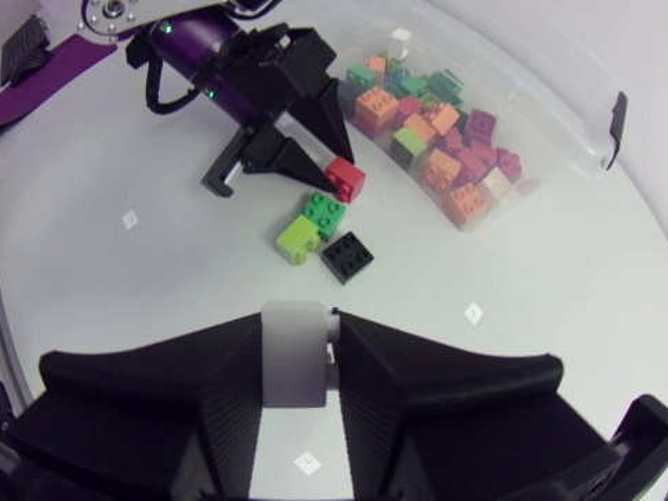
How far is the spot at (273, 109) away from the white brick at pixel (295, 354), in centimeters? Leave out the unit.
16.7
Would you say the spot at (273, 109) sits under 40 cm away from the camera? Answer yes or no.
Yes
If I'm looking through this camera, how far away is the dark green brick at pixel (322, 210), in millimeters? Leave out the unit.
271
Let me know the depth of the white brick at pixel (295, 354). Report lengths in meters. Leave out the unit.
0.092
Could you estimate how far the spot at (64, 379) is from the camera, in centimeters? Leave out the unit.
3.3
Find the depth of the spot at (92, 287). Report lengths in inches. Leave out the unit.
9.6
